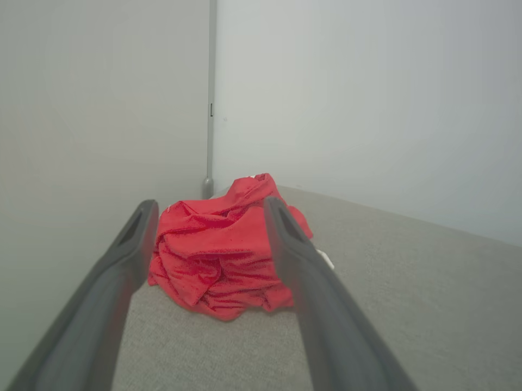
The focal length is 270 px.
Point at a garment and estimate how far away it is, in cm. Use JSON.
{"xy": [212, 265], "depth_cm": 28.5}
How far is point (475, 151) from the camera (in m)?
0.513
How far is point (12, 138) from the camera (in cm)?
34.6
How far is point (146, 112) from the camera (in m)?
0.552
